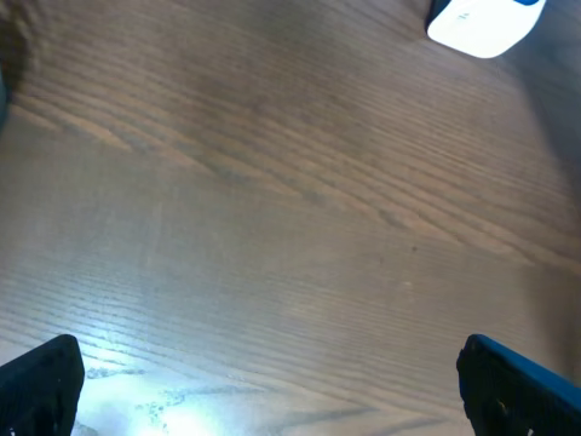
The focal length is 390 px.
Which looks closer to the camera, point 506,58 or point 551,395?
point 551,395

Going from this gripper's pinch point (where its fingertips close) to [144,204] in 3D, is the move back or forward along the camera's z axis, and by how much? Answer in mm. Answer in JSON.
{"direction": "forward", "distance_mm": 242}

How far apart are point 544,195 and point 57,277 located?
50.5 cm

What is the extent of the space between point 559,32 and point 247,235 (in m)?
0.435

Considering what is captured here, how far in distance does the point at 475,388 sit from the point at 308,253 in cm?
28.9

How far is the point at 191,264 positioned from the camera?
1.136ft

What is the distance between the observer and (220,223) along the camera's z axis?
35.5cm

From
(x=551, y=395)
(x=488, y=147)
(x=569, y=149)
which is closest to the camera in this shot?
(x=551, y=395)

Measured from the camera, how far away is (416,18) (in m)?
0.419

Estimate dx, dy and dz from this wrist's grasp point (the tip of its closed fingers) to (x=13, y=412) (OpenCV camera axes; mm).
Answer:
(-47, 4, -22)

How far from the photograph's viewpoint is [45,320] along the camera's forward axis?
0.311 metres

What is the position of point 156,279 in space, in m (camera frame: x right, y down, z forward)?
(-0.117, 0.054, 0.337)

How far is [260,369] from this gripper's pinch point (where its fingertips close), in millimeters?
286

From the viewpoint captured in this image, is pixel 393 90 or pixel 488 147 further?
pixel 488 147

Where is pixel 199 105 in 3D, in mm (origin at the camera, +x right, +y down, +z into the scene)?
(-83, -101, 352)

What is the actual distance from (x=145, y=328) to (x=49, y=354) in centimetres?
26.9

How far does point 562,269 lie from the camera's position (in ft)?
1.509

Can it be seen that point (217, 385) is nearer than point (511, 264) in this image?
Yes

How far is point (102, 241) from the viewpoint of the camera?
12.83 inches

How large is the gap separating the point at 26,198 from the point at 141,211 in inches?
3.63

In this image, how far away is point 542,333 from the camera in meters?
0.450

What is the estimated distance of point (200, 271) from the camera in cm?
34.8

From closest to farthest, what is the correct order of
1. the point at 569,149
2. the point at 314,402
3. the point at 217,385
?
the point at 217,385, the point at 314,402, the point at 569,149

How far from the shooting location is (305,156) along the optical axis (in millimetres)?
379

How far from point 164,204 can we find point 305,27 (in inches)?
8.61

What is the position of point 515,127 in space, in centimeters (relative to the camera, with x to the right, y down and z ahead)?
(24.8, -10.0, 44.9)

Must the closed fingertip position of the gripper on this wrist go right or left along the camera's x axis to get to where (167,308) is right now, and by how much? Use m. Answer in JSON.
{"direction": "left", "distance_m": 0.102}
